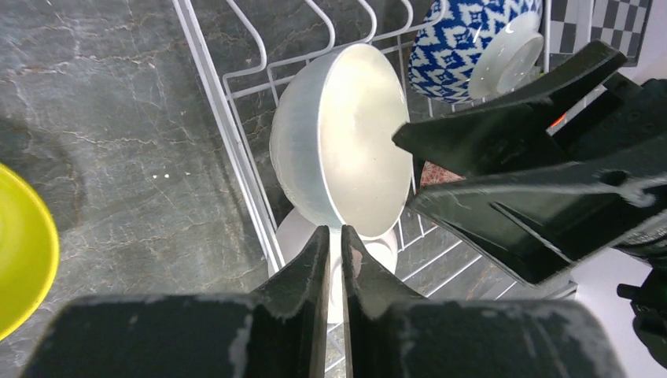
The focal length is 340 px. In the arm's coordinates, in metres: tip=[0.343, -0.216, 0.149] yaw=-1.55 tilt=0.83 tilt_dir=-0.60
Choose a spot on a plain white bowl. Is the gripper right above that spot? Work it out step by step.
Plain white bowl: pixel (354, 150)
Spot straight below the gripper: (298, 212)
Offset right in the image ≈ 0.057 m
Offset up in the image ≈ 0.026 m
Image right, in the arm's axes = (cos(yaw), sin(yaw)) = (cos(-1.55), sin(-1.55)) = (0.021, -1.000)
Image up, in the arm's axes = (-sin(yaw), cos(yaw)) = (1.000, 0.021)
Move = offset right × image right + offset up × image up = 0.057 × (0.021, -1.000) + 0.026 × (1.000, 0.021) = (0.027, -0.056) m
Goal = tip + move = (0.343, -0.216) + (0.027, -0.056) = (0.370, -0.272) m
Distance to move = √(0.027² + (-0.056)²) = 0.062 m
Lined up (within 0.02 m)? 0.062 ≥ 0.02, so no
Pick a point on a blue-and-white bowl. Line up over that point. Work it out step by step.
Blue-and-white bowl: pixel (461, 39)
Spot straight below the gripper: (298, 212)
Offset right in the image ≈ 0.131 m
Offset up in the image ≈ 0.097 m
Image right, in the arm's axes = (cos(yaw), sin(yaw)) = (cos(-1.55), sin(-1.55)) = (0.021, -1.000)
Image up, in the arm's axes = (-sin(yaw), cos(yaw)) = (1.000, 0.021)
Move = offset right × image right + offset up × image up = 0.131 × (0.021, -1.000) + 0.097 × (1.000, 0.021) = (0.100, -0.129) m
Goal = tip + move = (0.343, -0.216) + (0.100, -0.129) = (0.443, -0.345) m
Distance to move = √(0.100² + (-0.129)²) = 0.163 m
Lined up before moving (within 0.02 m)? 0.163 ≥ 0.02, so no
